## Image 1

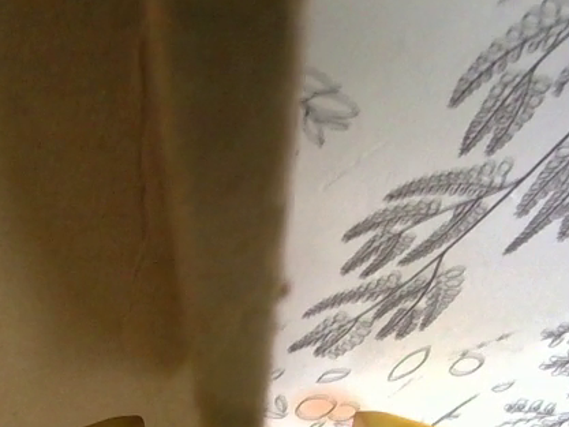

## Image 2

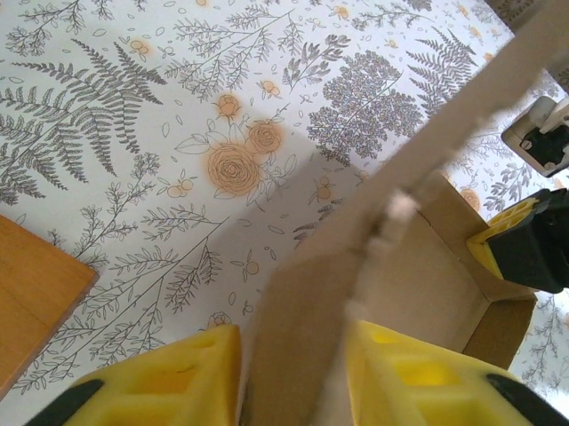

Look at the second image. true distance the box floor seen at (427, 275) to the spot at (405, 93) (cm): 20
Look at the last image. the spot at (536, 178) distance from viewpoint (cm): 41
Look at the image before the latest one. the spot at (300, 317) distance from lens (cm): 10
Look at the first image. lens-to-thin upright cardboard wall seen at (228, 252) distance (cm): 8
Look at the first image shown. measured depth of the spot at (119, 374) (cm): 10
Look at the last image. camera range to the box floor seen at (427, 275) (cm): 29
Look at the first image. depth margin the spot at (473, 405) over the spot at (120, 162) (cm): 4
